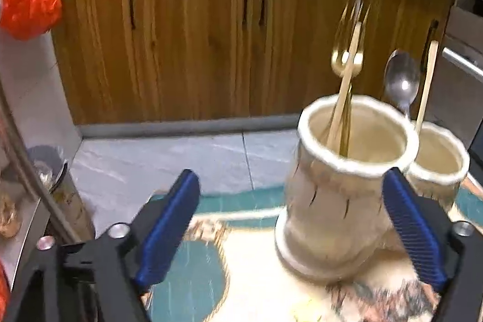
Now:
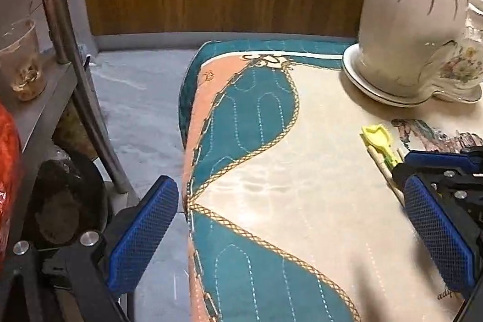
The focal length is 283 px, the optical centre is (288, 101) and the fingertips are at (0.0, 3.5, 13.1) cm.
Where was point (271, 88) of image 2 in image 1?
[203, 265]
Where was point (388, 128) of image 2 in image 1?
[320, 297]
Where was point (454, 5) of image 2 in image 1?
[376, 205]
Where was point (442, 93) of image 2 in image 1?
[386, 246]
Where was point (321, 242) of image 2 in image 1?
out of view
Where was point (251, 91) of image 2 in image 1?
[185, 269]
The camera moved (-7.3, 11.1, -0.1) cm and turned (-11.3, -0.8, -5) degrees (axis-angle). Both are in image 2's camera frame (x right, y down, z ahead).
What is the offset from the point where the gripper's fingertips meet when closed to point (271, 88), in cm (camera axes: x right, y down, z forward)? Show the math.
In image 1: (203, 265)
Lens distortion: too large to triangulate
Depth by eye ≈ 25.5 cm
Right of the camera = (x - centre x) * depth / focal length = (271 - 288) * 25.5 / 283 = -1.5 cm
Down from the camera = (y - centre y) * depth / focal length = (88 - 101) * 25.5 / 283 = -1.2 cm
From the fingertips = (right, down, depth) - fingertips = (-1.5, -1.2, 25.5) - (0.0, 3.5, 13.1) = (-1.5, -4.7, 12.4) cm
Between the fingers? no
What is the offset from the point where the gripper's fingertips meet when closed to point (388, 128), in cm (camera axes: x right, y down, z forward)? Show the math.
In image 1: (320, 297)
Lens distortion: too large to triangulate
Depth by eye ≈ 24.5 cm
Right of the camera ≈ 9.1 cm
Down from the camera ≈ 2.4 cm
From the fingertips = (right, down, depth) - fingertips = (9.1, 2.4, 24.5) - (0.0, 3.5, 13.1) = (9.1, -1.1, 11.4) cm
Between the fingers? no
